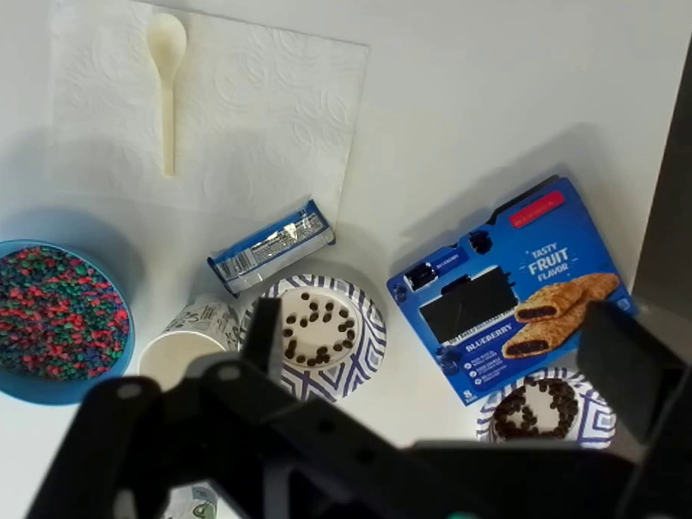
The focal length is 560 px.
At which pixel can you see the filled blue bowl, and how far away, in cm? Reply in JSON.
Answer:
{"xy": [18, 390], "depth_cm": 54.6}

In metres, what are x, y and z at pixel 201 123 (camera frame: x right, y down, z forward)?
(-0.136, -0.128, 0.519)

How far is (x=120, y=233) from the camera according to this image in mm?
555

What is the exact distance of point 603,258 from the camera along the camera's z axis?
0.531 metres

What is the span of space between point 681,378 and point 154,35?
493 mm

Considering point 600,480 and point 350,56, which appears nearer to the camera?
point 600,480

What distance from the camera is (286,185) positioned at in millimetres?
544

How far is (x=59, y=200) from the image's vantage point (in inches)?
21.27

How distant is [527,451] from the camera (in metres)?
0.097

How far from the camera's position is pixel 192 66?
50.2cm

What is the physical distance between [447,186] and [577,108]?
0.450 ft

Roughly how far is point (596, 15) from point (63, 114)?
491 mm

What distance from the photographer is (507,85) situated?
0.520m

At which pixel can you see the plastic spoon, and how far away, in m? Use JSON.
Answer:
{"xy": [168, 90], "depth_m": 0.504}

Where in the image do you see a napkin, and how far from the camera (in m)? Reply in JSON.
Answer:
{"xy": [267, 117], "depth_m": 0.520}

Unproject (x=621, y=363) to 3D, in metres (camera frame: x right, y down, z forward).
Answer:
(0.069, 0.026, 0.142)

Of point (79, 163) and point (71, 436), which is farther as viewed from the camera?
point (79, 163)

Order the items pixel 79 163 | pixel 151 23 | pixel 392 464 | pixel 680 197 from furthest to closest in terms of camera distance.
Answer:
1. pixel 680 197
2. pixel 79 163
3. pixel 151 23
4. pixel 392 464

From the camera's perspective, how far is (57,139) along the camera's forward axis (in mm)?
520

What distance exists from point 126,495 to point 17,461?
703 millimetres
